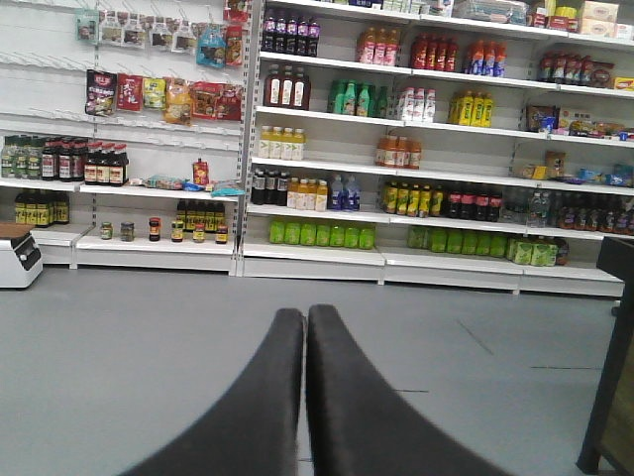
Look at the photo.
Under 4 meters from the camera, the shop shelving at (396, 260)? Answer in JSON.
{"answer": true}
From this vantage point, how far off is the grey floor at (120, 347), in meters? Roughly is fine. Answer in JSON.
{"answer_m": 1.94}
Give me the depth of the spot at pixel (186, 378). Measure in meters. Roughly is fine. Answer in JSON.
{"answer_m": 1.78}
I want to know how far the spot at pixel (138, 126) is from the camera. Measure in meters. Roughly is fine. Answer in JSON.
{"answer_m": 2.97}
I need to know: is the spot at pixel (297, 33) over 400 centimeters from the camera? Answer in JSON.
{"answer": false}
